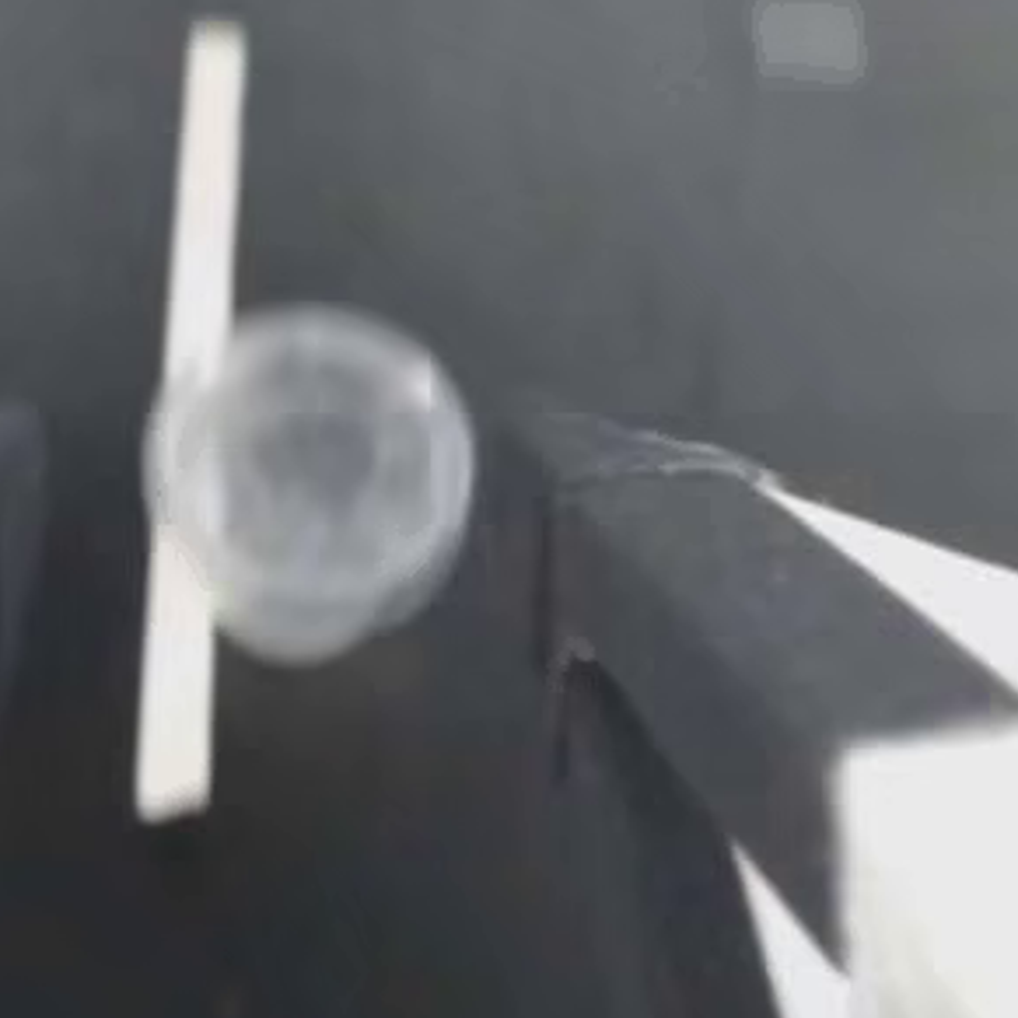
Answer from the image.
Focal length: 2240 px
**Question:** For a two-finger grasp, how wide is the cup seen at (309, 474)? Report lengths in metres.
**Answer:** Roughly 0.044 metres.

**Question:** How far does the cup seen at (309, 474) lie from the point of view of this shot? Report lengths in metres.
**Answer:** Estimated at 0.313 metres.

